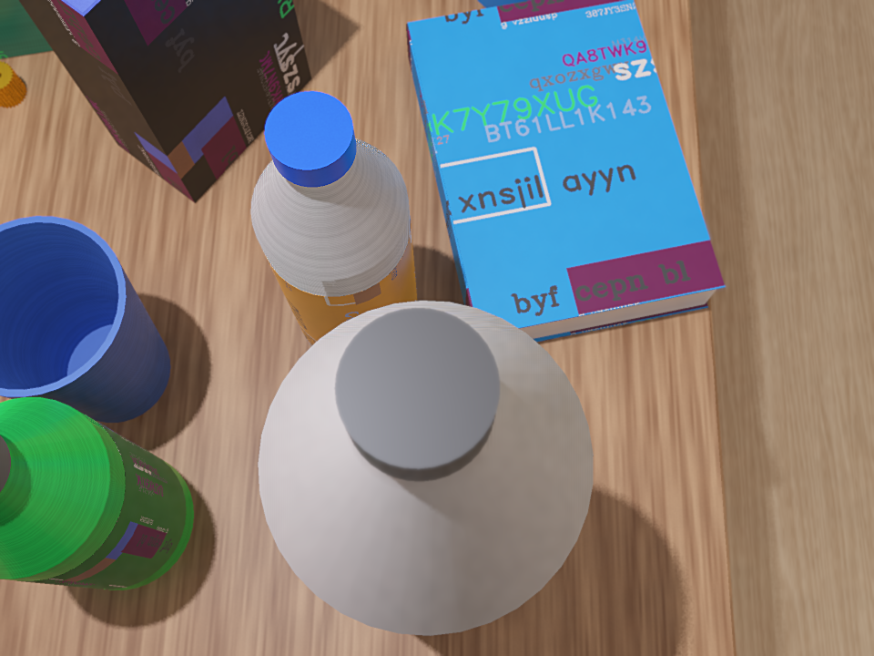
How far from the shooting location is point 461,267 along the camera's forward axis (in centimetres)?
47.7

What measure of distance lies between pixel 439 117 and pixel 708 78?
1.152 metres

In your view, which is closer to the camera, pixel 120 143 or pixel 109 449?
pixel 109 449

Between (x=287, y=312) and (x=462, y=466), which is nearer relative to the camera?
(x=462, y=466)

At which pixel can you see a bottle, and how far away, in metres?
[425, 467], 0.163 metres

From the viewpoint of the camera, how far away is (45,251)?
1.378 feet

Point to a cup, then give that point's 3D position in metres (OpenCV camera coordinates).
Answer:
(74, 322), at (-0.188, -0.003, 0.477)

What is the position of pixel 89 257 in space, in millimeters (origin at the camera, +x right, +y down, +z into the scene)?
(-159, -32, 423)

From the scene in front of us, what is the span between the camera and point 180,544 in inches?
17.85

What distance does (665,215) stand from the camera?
1.576ft

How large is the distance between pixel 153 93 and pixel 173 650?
0.266 meters

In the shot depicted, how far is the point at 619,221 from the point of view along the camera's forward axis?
0.479 meters

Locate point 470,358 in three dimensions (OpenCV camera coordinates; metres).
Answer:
(0.006, 0.006, 0.169)

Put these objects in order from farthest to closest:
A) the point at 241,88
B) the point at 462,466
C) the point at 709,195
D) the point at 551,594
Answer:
1. the point at 709,195
2. the point at 241,88
3. the point at 551,594
4. the point at 462,466

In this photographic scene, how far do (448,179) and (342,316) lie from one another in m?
0.121

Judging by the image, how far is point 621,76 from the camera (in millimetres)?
506

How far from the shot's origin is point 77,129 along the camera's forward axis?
53.5cm

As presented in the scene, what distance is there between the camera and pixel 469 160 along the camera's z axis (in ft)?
1.610
